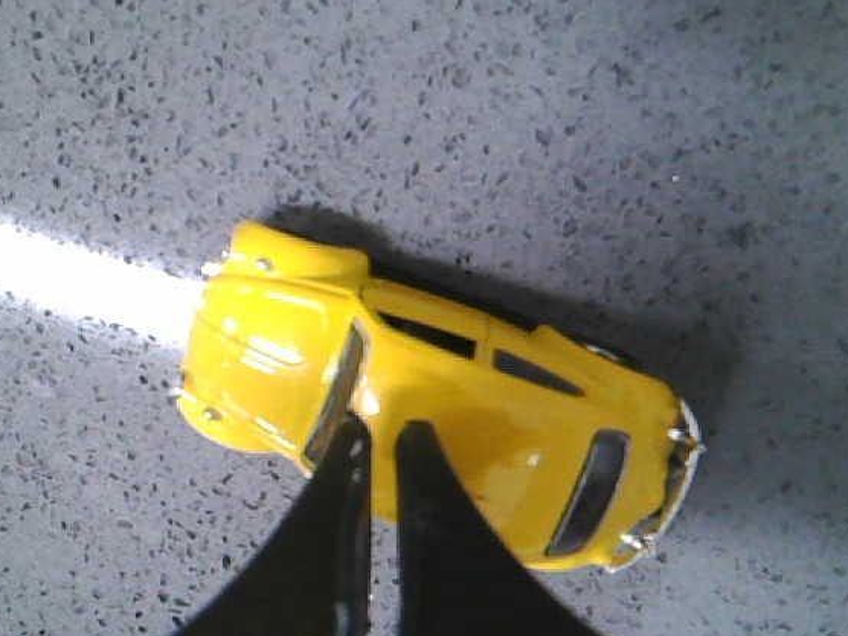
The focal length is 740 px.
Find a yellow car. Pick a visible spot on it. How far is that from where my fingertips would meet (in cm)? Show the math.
Where the fingertips would meet: at (377, 476), depth ~ 11.7 cm
Yellow car: at (572, 449), depth ~ 13.4 cm
Forward = object depth - fingertip depth = 13.4 - 11.7 = 1.7 cm
Right of the fingertips ~ 3.5 cm
Down from the fingertips ~ 0.0 cm
Total distance = sqrt(forward**2 + right**2 + down**2) = sqrt(1.7**2 + 3.5**2 + 0.0**2) = 3.9 cm
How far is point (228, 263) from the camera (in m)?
0.155
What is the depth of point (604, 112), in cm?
16.1
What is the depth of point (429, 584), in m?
0.076
